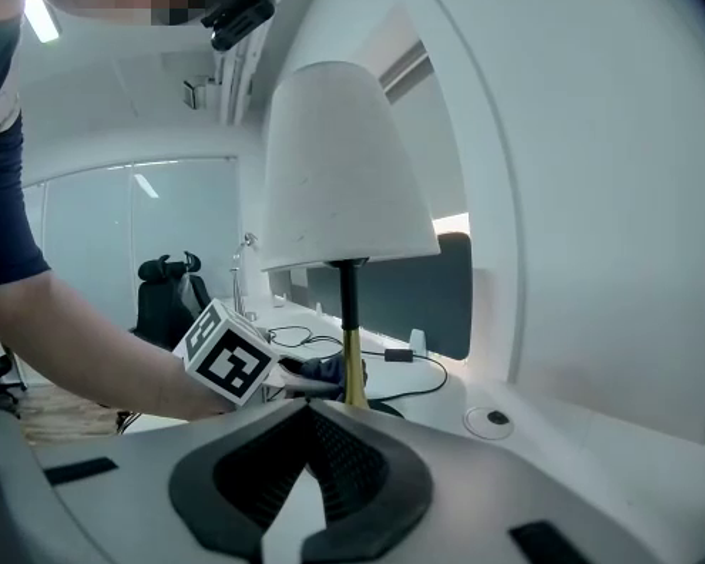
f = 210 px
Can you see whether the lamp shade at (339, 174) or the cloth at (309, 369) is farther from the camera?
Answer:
cloth
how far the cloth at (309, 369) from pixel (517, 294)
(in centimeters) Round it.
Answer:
39
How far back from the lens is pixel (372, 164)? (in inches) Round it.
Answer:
5
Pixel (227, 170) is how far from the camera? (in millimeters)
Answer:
1984
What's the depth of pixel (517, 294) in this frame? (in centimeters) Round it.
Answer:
36
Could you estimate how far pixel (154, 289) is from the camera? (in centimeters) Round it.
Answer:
111
